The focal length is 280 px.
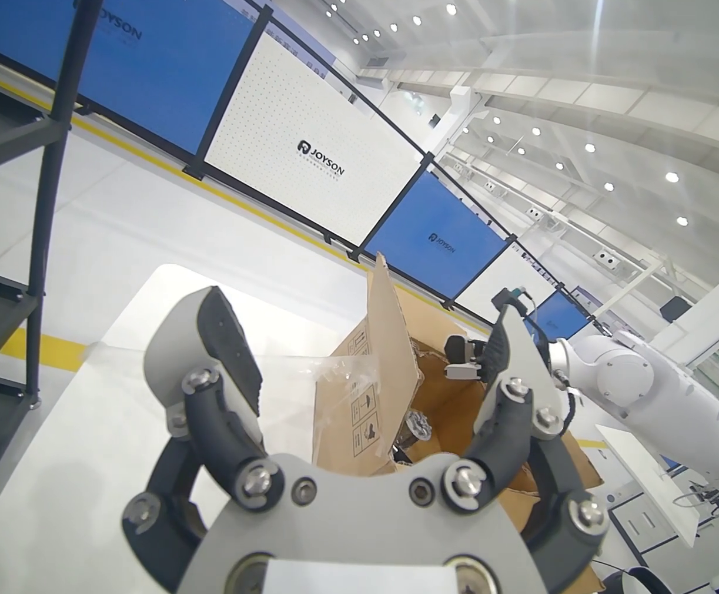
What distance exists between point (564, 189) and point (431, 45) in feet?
18.752

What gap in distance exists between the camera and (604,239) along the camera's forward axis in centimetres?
693.6

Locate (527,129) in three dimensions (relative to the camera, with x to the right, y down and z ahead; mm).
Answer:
(4782, -4789, 7664)

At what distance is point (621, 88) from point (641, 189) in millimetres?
2451

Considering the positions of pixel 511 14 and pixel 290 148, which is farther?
pixel 511 14

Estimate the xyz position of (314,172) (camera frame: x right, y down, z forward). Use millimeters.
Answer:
(-359, -995, 2211)

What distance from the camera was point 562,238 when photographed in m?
7.273

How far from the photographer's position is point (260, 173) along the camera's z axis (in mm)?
2134

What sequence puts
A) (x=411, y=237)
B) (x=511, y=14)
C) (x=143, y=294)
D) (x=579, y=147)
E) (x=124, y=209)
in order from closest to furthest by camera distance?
(x=143, y=294)
(x=124, y=209)
(x=411, y=237)
(x=511, y=14)
(x=579, y=147)

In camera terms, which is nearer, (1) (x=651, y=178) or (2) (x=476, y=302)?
(2) (x=476, y=302)

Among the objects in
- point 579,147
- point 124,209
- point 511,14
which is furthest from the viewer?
point 579,147

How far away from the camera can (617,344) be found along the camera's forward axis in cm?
38.3

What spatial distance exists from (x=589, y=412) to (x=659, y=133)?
6.445m

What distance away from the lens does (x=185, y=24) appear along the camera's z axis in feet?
4.949

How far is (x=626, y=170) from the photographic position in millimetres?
6403

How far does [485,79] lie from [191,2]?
8973mm

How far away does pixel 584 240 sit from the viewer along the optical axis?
698.4cm

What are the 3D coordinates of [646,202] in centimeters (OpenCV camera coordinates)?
(721.9, -238.4, 641.2)

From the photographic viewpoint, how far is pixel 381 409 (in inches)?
12.42

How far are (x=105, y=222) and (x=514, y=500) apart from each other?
1745 millimetres

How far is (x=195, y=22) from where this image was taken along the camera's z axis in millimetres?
1511

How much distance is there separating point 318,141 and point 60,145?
1.968m
